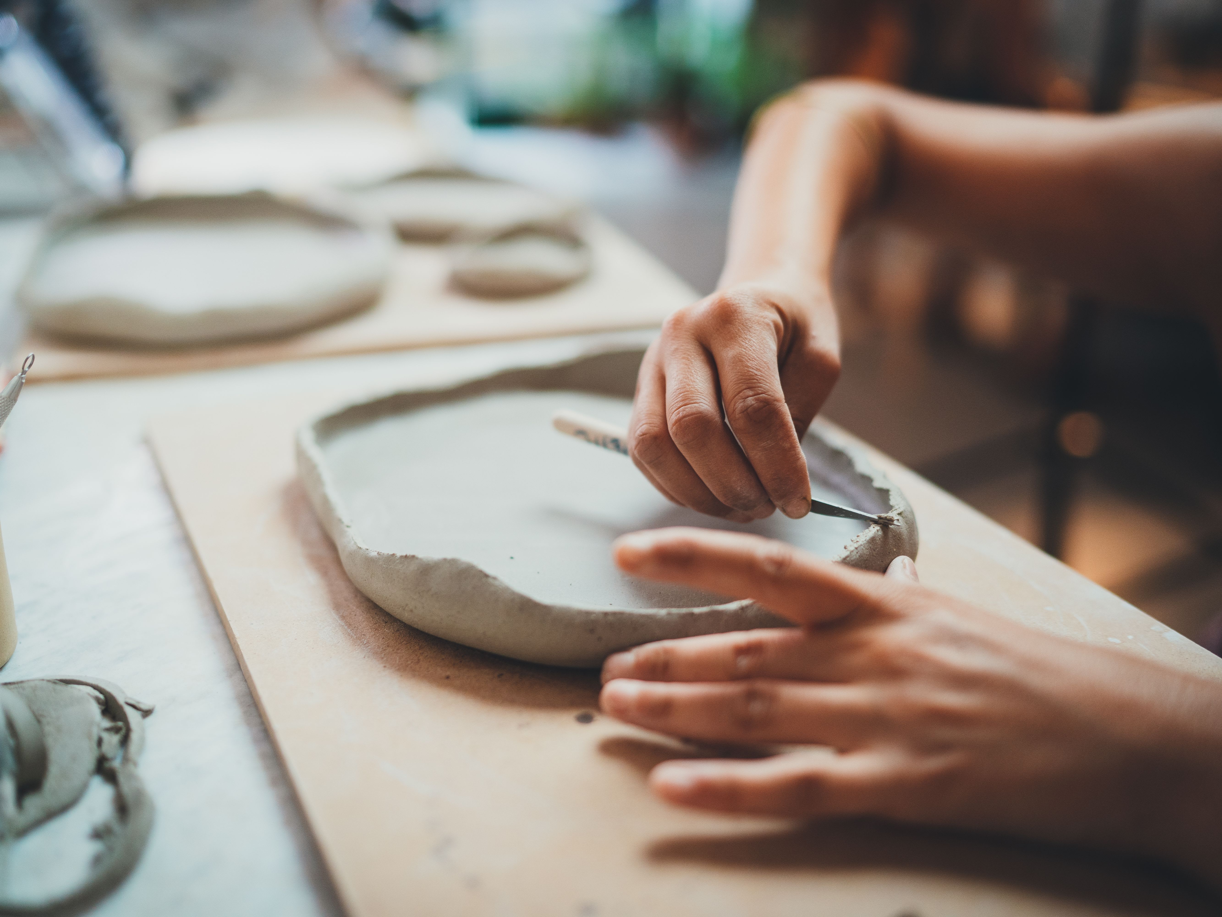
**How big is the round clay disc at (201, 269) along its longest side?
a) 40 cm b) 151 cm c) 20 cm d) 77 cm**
c) 20 cm

